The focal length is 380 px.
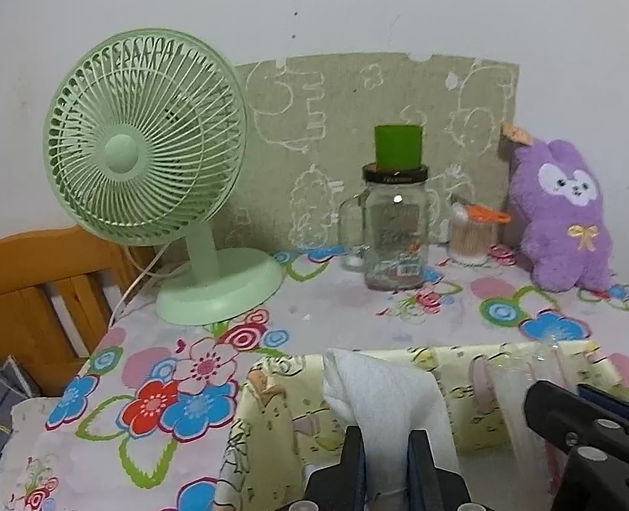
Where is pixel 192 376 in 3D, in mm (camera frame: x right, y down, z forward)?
(-121, 110, 336)

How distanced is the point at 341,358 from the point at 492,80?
49.4 cm

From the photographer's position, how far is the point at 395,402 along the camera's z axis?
111 millimetres

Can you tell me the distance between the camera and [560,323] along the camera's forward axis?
336mm

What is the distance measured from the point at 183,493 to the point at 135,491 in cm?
4.4

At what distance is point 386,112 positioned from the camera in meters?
0.487

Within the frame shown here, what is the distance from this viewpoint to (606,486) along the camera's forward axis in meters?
0.041

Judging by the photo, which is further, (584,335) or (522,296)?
(522,296)

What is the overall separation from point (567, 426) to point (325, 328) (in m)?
0.306

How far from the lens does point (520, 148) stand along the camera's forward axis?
450 mm

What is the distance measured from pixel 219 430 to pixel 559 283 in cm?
40.9

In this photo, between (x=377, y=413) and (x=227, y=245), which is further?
(x=227, y=245)

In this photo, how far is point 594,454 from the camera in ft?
0.172

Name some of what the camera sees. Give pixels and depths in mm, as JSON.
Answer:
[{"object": "purple plush bunny", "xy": [564, 215], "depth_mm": 388}, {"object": "cotton-swab holder", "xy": [472, 233], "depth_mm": 453}, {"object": "pale yellow cartoon-print storage box", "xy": [269, 403], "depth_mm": 179}, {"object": "white folded cloth", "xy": [378, 396], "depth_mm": 111}, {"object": "floral tablecloth", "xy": [133, 403], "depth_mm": 310}, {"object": "green desk fan", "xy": [146, 159], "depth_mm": 302}]

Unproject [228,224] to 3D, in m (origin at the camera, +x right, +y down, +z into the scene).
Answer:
(-0.134, -0.051, 0.573)

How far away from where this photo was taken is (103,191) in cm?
31.1

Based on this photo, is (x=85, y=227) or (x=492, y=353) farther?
(x=85, y=227)

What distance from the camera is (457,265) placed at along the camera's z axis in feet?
1.554
